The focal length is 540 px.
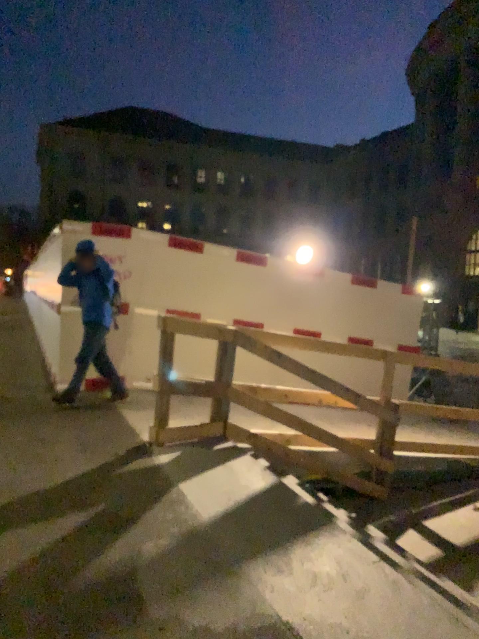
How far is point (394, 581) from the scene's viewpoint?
2.47m

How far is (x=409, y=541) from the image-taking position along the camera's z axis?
14.5 ft

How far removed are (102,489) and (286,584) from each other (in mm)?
1530

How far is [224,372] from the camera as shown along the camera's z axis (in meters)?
4.75

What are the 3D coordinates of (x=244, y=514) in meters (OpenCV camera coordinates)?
(0.03, 1.18, 3.14)

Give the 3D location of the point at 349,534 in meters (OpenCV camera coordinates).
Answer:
(0.62, 1.24, 3.01)

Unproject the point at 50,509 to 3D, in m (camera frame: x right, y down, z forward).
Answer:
(-1.12, 1.16, 3.18)

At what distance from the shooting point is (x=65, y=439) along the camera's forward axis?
14.9 feet

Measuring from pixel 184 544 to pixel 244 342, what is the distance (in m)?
2.16

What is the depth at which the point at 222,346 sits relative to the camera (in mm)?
4699

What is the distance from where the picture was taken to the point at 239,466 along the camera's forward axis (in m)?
3.93

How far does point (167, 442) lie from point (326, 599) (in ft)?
7.85

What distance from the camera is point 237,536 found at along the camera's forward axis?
287cm

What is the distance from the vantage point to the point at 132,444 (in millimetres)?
4418

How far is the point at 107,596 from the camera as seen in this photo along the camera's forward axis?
7.60 ft
